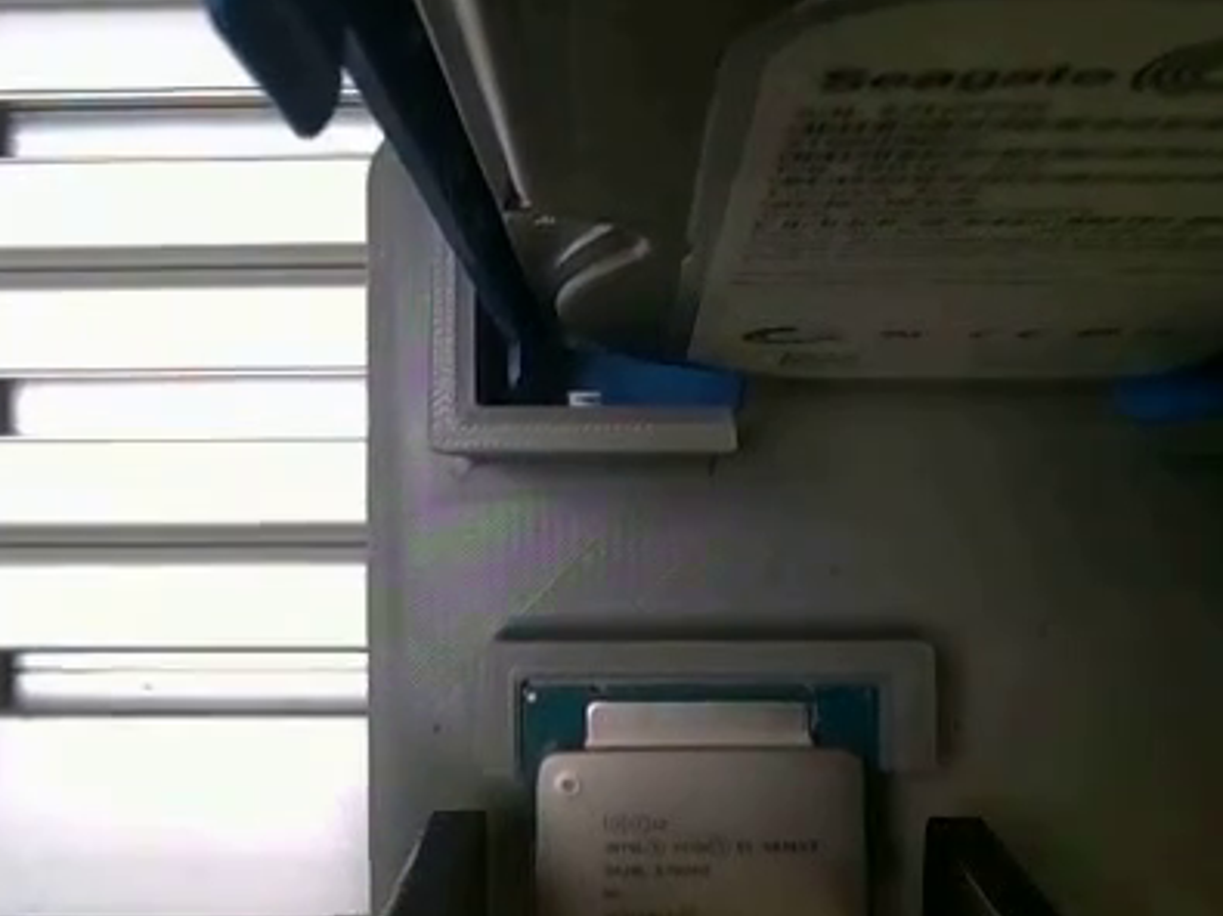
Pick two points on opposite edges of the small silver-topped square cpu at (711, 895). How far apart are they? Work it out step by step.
Actual size ~ 4.1 cm
Opposite edges: (537, 895), (865, 895)
Size in the image = 865 - 537 = 328 px
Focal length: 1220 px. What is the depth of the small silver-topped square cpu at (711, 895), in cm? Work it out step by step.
Distance = focal length * actual size / size in the image = 1220 * 4.1 / 328 = 15.2 cm
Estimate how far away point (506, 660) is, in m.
0.159
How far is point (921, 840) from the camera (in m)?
0.165
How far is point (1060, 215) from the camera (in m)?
0.077
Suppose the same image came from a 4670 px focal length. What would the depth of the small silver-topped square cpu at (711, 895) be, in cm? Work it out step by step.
Distance = focal length * actual size / size in the image = 4670 * 4.1 / 328 = 58.4 cm
